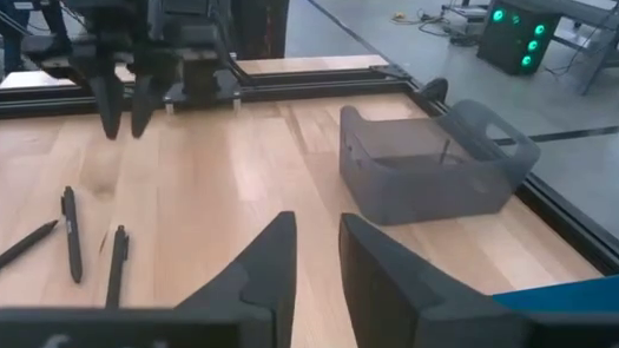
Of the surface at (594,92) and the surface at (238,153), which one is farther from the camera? The surface at (594,92).
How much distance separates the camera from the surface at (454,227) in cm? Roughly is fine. 44cm.
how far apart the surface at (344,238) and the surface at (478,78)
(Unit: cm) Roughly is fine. 343cm.
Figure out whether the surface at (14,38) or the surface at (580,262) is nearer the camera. The surface at (580,262).
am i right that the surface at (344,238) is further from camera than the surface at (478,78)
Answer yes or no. No.
